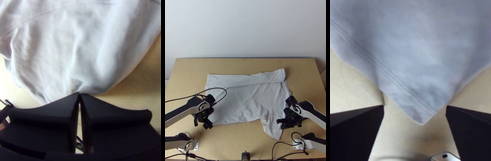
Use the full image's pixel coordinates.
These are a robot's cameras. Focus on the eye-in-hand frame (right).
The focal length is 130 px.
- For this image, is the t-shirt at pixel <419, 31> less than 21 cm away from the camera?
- Yes.
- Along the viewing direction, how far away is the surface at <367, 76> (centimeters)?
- The camera is 10.7 cm from the surface at <367, 76>.
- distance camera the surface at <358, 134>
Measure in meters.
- About 0.071 m from the camera.
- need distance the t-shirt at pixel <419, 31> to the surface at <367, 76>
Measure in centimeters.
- roughly 5.6 cm
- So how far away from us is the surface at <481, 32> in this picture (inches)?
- 3.5 in, roughly.
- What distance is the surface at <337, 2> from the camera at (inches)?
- Roughly 3.0 in from the viewpoint.
